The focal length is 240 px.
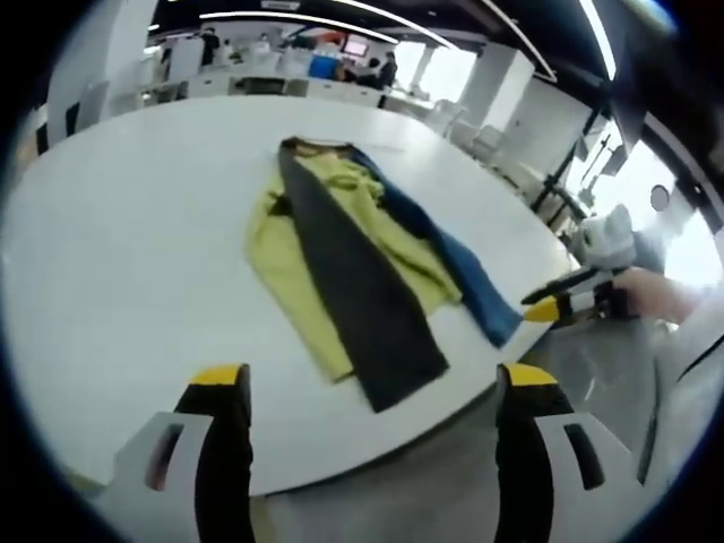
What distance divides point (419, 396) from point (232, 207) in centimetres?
30.6

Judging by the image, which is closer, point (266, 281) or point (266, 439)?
point (266, 439)

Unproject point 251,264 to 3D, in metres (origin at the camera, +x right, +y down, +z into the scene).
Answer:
(-0.123, -0.001, 0.225)

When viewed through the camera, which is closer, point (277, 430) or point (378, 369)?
point (277, 430)

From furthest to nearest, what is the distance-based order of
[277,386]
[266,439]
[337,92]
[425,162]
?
[337,92]
[425,162]
[277,386]
[266,439]

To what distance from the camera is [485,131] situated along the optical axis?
306.7 centimetres

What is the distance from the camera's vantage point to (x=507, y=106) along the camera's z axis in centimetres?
312.7

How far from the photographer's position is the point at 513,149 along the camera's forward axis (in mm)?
4051

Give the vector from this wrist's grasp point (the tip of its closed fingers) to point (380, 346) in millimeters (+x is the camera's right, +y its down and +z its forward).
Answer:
(11, 22, 82)

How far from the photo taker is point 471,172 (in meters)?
0.73

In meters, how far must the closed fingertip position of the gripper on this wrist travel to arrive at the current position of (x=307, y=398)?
0.08

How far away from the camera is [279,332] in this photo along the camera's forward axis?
189mm

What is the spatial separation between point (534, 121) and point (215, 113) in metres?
5.40

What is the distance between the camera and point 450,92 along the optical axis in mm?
4753

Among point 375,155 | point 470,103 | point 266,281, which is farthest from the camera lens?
point 470,103

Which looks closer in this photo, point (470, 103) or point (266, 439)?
point (266, 439)

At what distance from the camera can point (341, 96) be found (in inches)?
77.48

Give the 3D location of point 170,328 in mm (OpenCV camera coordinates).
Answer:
(-175, 55, 148)

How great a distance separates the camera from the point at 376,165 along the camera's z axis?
452 millimetres

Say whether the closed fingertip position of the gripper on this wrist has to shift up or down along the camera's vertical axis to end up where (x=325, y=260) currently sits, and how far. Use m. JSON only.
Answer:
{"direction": "up", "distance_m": 0.055}

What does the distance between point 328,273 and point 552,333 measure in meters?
0.35

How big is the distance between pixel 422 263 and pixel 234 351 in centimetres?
22.8

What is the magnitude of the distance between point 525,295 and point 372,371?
11.87 inches

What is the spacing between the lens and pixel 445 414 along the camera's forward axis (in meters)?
0.18

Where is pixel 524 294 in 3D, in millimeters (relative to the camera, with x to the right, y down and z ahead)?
(257, 50, 343)

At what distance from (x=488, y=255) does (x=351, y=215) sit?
24.3 cm

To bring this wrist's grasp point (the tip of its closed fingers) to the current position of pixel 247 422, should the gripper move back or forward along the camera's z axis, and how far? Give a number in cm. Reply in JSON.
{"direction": "back", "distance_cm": 5.0}
